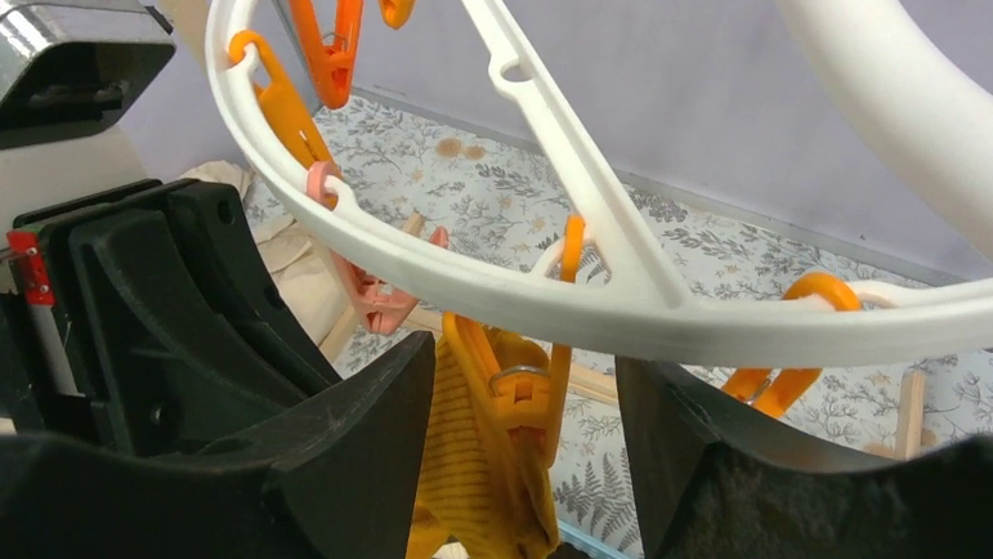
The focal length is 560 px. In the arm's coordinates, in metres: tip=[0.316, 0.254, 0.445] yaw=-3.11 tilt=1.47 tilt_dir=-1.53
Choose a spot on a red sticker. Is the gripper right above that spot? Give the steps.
Red sticker: at (22, 262)
Spot straight below the gripper: (523, 345)
Error right in the image ≈ -0.124 m
Error up in the image ≈ 0.013 m
Image right, in the arm's axes = (cos(yaw), sin(yaw)) = (cos(-3.11), sin(-3.11)) = (-1.000, -0.032)
Image up, in the arm's axes = (-sin(yaw), cos(yaw)) = (0.032, -1.000)
Move = error right * image right + error up * image up = -0.124 * (-1.000, -0.032) + 0.013 * (0.032, -1.000) = (0.124, -0.009) m
Target = tip + move = (0.316, 0.254) + (0.124, -0.009) = (0.440, 0.245) m
Length of the move = sqrt(0.124^2 + (-0.009)^2) = 0.124 m
Lined up (within 0.02 m)? 0.124 >= 0.02, so no
